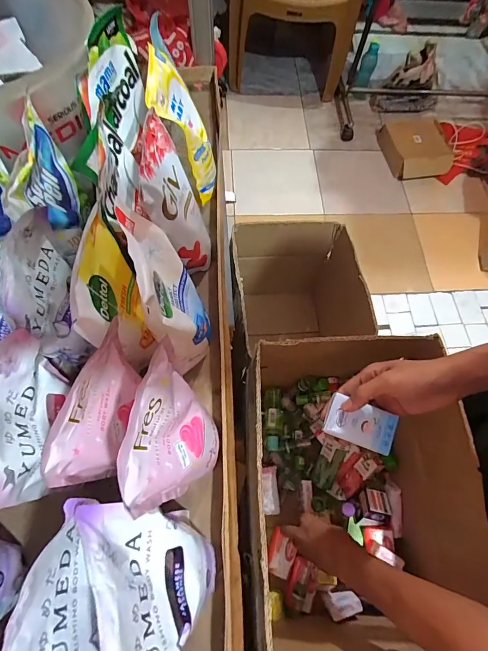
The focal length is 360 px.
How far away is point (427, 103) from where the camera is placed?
1849 millimetres

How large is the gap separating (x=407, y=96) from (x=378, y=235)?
2.497ft

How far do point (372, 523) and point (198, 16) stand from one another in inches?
56.98

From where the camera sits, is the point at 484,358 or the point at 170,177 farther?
the point at 170,177

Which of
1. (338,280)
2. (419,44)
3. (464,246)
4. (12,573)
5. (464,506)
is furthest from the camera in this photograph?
(419,44)

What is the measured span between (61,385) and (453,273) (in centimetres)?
192.8

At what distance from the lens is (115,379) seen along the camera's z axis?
1.137 feet

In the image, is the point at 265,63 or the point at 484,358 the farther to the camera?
the point at 265,63

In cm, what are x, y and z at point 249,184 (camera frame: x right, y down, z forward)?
(2.5, -65.5, 167.4)

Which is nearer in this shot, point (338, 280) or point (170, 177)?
point (170, 177)

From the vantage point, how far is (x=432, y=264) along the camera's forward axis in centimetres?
179.2

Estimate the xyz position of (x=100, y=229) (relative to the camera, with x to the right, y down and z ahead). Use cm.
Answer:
(-14.6, -9.7, 36.6)

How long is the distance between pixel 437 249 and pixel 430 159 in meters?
0.412

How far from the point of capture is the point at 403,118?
1.812 meters

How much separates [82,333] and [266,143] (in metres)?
1.670

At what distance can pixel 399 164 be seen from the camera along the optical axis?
165.8cm

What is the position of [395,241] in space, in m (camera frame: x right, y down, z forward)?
(0.714, -0.395, 1.699)

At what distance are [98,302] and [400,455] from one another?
1.844ft

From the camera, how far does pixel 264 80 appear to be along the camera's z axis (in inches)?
73.64

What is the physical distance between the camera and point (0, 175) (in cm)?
43.9

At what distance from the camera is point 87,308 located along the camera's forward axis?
0.318 meters

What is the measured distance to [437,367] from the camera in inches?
15.78

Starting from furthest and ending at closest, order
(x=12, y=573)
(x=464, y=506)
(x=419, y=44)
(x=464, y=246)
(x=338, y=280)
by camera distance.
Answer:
(x=419, y=44) > (x=464, y=246) > (x=338, y=280) > (x=464, y=506) > (x=12, y=573)
